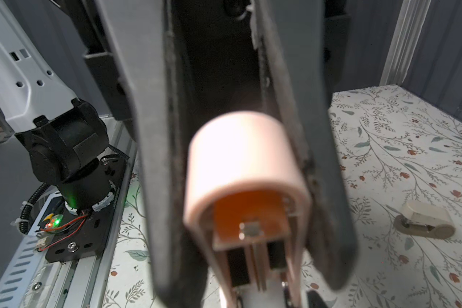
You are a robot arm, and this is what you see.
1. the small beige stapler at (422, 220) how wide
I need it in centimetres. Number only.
4.2
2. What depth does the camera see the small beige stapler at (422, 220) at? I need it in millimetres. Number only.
318
